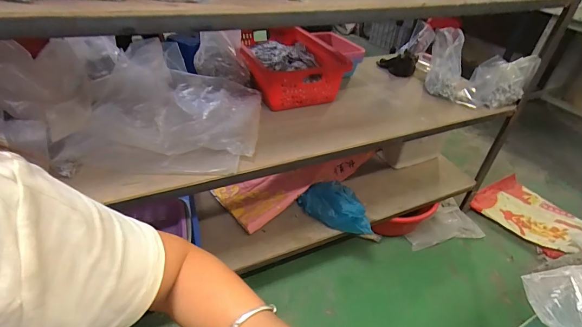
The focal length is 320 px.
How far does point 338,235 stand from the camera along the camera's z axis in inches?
45.02

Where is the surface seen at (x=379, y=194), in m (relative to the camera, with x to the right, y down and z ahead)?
(0.359, 0.125, 1.298)

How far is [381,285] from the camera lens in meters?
1.216

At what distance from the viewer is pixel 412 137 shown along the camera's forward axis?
97.7 centimetres

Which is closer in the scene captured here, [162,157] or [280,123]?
[162,157]

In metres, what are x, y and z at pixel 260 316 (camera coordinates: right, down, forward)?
(-0.027, 0.138, 0.287)

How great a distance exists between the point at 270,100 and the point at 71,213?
851 millimetres

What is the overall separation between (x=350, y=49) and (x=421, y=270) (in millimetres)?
896

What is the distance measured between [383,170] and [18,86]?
1.231 m

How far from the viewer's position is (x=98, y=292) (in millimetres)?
231

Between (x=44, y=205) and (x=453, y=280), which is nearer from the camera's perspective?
(x=44, y=205)

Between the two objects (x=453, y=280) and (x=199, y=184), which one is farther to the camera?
(x=453, y=280)

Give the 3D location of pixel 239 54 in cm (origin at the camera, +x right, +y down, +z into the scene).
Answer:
(-17.2, -36.5, 107.1)

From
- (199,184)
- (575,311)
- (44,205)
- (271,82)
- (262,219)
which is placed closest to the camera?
(44,205)

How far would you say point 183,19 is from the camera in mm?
516

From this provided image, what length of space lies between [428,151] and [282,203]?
71.0 cm

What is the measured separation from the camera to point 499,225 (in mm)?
1458

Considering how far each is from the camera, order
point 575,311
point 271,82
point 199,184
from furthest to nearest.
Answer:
point 271,82 > point 199,184 > point 575,311

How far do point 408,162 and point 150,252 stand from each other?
132.1 cm

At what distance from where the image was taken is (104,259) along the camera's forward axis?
234mm

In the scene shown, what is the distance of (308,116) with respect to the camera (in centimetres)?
103.2

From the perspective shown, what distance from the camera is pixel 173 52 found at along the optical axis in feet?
3.369

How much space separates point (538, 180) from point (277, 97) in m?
1.611
